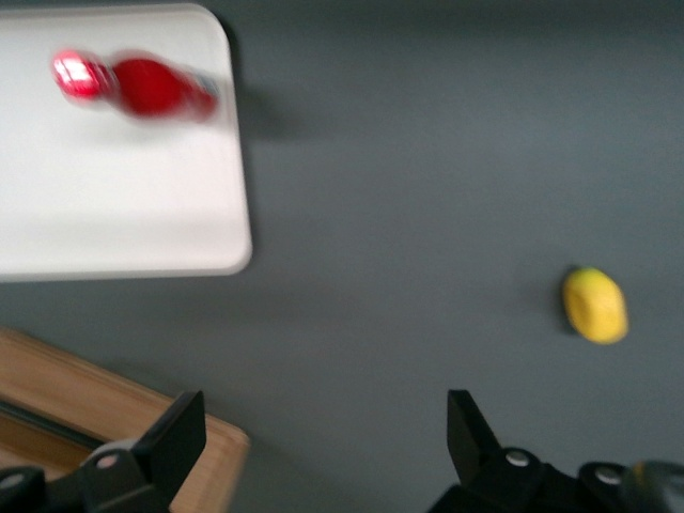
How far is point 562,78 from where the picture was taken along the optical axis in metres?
0.41

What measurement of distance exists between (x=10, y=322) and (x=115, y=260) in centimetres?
16.6

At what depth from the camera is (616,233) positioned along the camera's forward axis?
0.46 meters

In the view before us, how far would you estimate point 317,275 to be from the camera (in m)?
0.47

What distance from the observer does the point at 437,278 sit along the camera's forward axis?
473mm

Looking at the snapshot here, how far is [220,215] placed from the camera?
45.0 centimetres

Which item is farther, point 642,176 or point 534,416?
point 534,416

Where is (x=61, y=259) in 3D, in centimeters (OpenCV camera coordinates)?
(-32.8, 0.3, 46.8)

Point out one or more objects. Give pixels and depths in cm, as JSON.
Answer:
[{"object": "blurred red bottle", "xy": [144, 86], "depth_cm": 29.4}, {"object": "tray", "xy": [118, 204], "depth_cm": 44.9}]

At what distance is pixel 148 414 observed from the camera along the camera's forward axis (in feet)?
1.59

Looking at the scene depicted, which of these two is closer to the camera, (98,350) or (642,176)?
(642,176)

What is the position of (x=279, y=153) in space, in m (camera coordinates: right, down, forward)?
(-0.071, -0.109, 0.434)

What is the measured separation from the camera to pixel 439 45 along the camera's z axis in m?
0.40

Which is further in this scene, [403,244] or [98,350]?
[98,350]

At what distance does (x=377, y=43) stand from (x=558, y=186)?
0.24 m

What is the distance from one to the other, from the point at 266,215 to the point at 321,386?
8.83 inches

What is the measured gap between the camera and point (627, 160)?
0.43 m

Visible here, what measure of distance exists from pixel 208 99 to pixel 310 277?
8.37 inches
